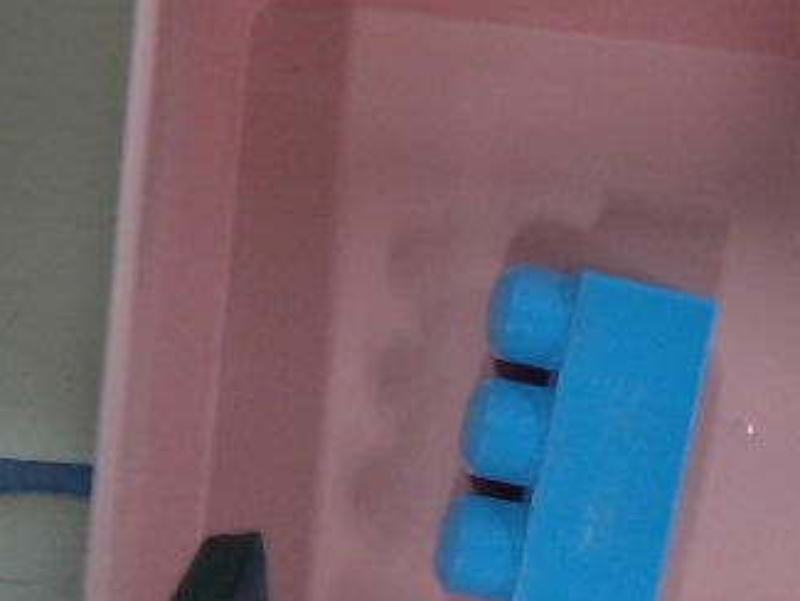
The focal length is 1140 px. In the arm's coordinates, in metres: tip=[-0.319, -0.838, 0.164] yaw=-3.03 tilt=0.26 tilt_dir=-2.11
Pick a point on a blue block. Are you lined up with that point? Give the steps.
Blue block: at (592, 444)
Going straight down, the gripper lands at: (501, 411)
Gap right in the picture: about 0.023 m
Gap up in the picture: about -0.009 m
Picture right, in the arm's axes = (cos(yaw), sin(yaw)) = (cos(-3.03), sin(-3.03)) = (-0.994, -0.111)
Picture up, in the arm's axes = (-sin(yaw), cos(yaw)) = (0.111, -0.994)
Move = gap right * picture right + gap up * picture up = 0.023 * (-0.994, -0.111) + (-0.009) * (0.111, -0.994) = (-0.024, 0.006) m
Target = tip + move = (-0.319, -0.838) + (-0.024, 0.006) = (-0.343, -0.832) m
Distance to move = sqrt((-0.024)^2 + 0.006^2) = 0.025 m
Lined up (within 0.02 m)? 0.025 >= 0.02, so no
